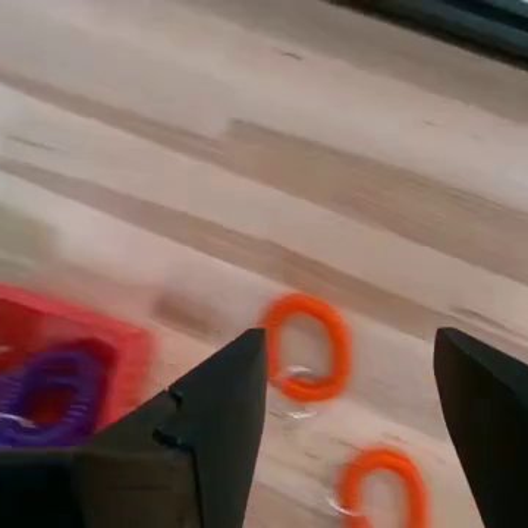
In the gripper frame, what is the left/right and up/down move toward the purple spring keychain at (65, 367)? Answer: It's 0.139 m left and 0.080 m down.
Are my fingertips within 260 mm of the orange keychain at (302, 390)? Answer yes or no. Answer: yes
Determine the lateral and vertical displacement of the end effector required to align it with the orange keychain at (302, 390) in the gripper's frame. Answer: Shift 0.015 m left and 0.088 m down.
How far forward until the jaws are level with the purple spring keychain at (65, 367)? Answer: Roughly 0.116 m ahead of the tips.
